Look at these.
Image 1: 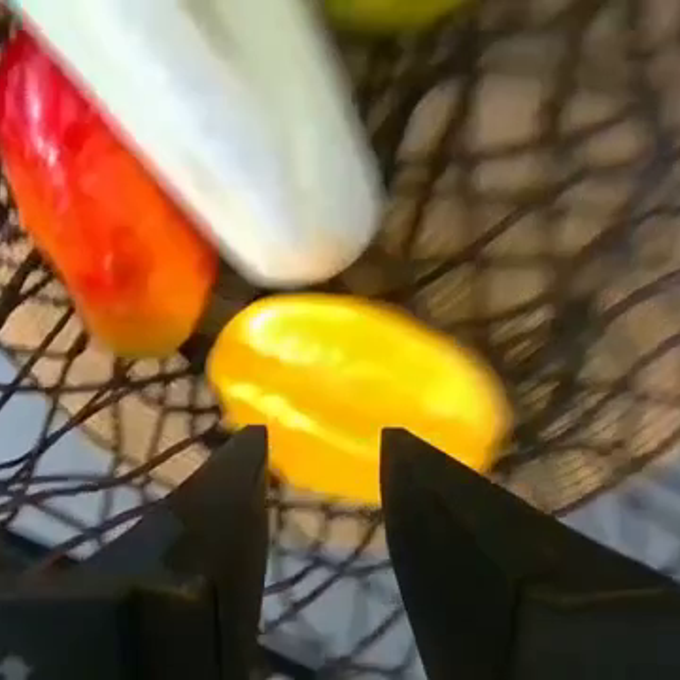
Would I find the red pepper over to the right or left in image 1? Left
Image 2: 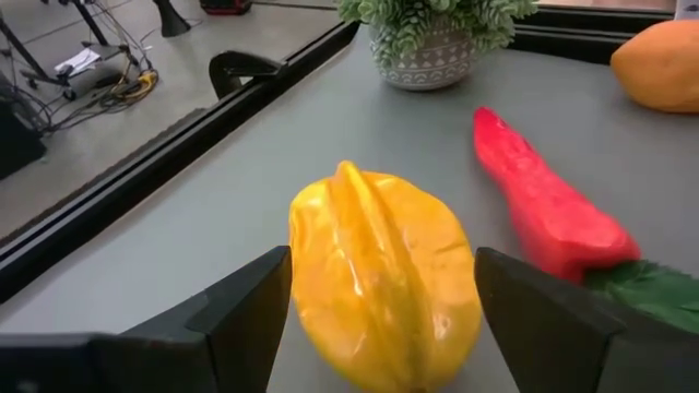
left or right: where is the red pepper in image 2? Right
